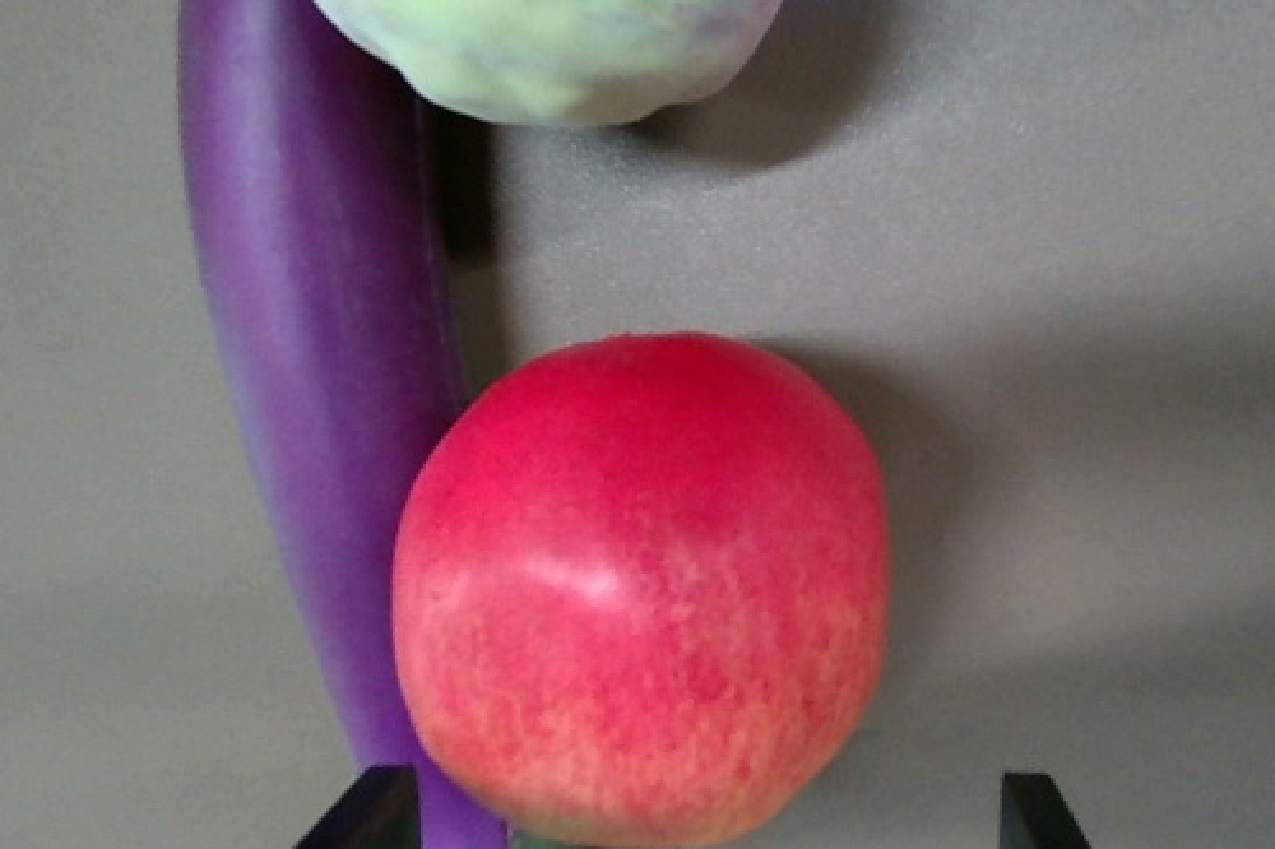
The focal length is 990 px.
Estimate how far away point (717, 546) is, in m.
0.12
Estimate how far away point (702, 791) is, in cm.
12.8
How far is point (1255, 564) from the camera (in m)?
0.17
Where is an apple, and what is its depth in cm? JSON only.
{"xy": [643, 557], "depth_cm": 12.3}
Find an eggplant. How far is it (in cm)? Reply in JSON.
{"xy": [304, 131], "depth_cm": 15.1}
